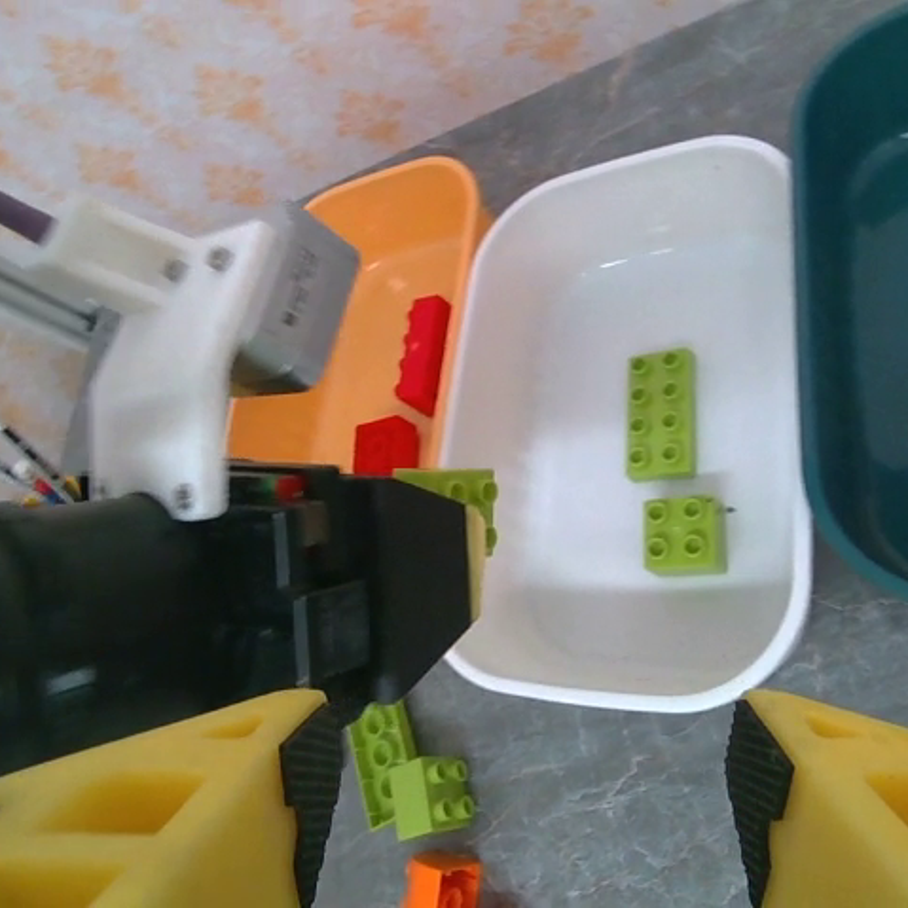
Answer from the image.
Q1. Considering the lime green lego at pixel (435, 802) and the white tub at pixel (658, 249), which is closer to the gripper's fingertip position?
A1. the lime green lego

Q2. Moving the lime green lego at pixel (435, 802) horizontally to reach the small lime brick at pixel (662, 442): right or left?
A2. right

Q3. In the image, to move the small lime brick at pixel (662, 442) to the white tub at pixel (658, 249), is the direction down or up?
A3. up

Q4. Is advancing the gripper 10 cm enough to take its fingertips past the small lime brick at pixel (662, 442)?
A4. no

